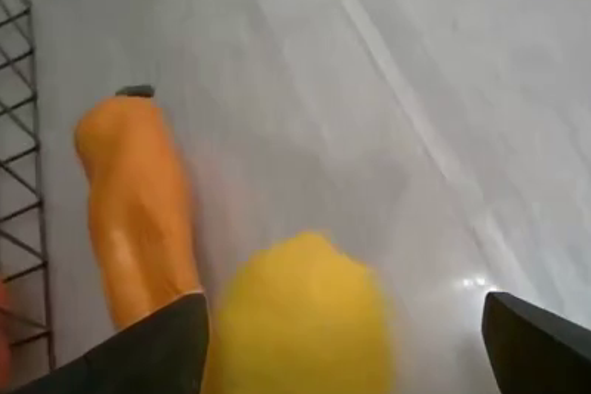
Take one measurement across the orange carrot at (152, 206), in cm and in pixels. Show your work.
Real span ≈ 3.4 cm
Edges: (88, 217), (190, 200)
Span in pixels = √((190 − 88)² + (217 − 200)²) = 103 px
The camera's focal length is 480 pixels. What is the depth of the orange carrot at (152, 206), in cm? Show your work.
Distance = focal length × real span / span in pixels = 480 × 3.4 / 103 = 15.8 cm
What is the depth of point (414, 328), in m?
0.15
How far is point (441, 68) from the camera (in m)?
0.17
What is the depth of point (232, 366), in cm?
11.1
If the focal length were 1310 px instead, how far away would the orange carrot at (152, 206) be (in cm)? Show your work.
Distance = focal length × real span / span in pixels = 1310 × 3.4 / 103 = 43.2 cm
